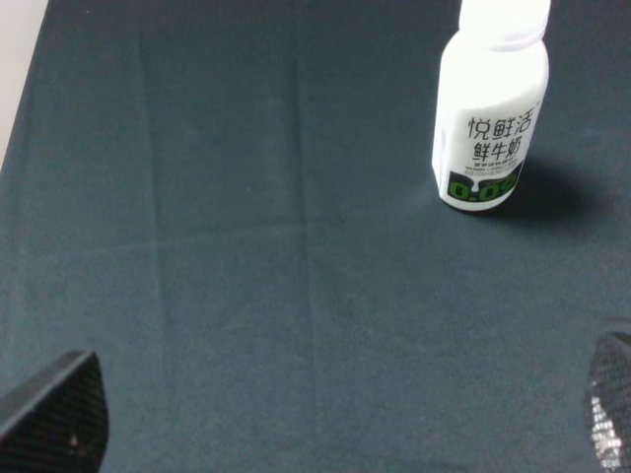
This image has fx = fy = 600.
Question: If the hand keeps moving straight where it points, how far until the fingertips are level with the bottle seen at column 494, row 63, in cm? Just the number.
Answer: 20.2

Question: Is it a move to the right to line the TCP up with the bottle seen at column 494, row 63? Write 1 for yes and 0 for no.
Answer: 1

